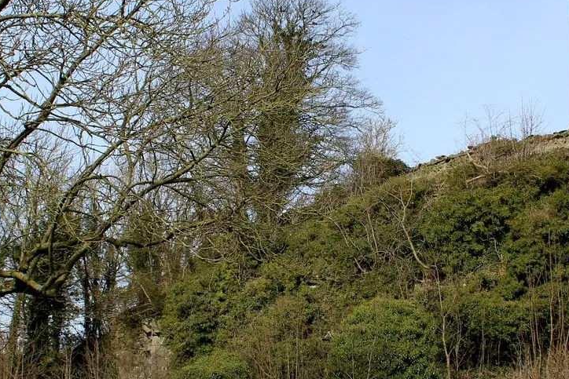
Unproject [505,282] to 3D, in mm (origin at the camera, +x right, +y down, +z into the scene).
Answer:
(4189, 1757, 15762)

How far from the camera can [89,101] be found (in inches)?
273

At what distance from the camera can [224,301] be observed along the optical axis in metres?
18.8

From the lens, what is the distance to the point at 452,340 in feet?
50.7

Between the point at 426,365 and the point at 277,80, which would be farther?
the point at 426,365

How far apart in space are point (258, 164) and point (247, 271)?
1102cm

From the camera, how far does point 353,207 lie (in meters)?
19.1

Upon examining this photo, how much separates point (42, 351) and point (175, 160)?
15.3 m

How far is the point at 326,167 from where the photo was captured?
22193 millimetres

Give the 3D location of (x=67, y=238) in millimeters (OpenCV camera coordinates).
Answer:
(-1841, 419, 7308)

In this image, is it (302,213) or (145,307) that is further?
(145,307)

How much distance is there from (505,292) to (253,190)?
9.02 m

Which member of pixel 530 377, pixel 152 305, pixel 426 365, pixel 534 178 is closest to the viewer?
pixel 530 377

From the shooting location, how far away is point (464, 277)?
54.4 ft

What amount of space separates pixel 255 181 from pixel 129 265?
1672 millimetres

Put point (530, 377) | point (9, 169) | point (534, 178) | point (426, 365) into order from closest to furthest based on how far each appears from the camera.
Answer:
point (9, 169) < point (530, 377) < point (426, 365) < point (534, 178)

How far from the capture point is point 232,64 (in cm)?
773

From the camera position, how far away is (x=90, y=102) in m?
6.93

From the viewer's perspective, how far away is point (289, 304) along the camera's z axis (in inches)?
710

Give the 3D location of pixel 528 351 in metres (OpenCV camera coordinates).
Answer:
(3.77, 2.51, 12.82)

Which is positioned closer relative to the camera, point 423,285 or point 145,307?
point 423,285

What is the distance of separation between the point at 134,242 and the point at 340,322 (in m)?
10.7

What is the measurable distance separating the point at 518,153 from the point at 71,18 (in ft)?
42.8
